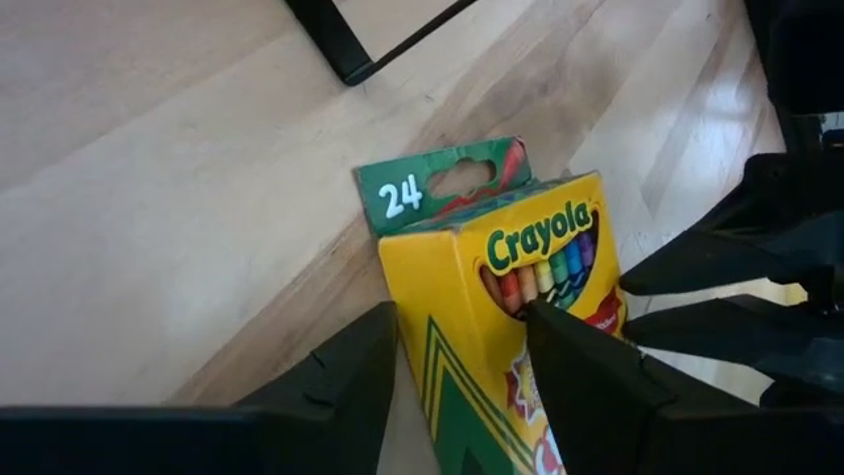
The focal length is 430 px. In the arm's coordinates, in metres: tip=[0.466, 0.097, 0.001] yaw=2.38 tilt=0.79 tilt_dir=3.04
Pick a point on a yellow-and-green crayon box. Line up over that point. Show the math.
Yellow-and-green crayon box: pixel (503, 246)
Where the gripper would land: (465, 315)
Gap right in the image: about -0.002 m
Gap up in the image: about 0.016 m
Image right, in the arm's axes = (cos(yaw), sin(yaw)) = (cos(2.38), sin(2.38)) = (-0.724, 0.690)
Image up, in the arm's axes = (-sin(yaw), cos(yaw)) = (-0.690, -0.724)
Move = gap right * image right + gap up * image up = -0.002 * (-0.724, 0.690) + 0.016 * (-0.690, -0.724) = (-0.010, -0.013) m
Goal = tip + move = (0.466, 0.097) + (-0.010, -0.013) = (0.456, 0.084) m
Distance to move = sqrt((-0.010)^2 + (-0.013)^2) = 0.016 m
Lined up already (within 0.02 m)? 0.016 < 0.02, so yes
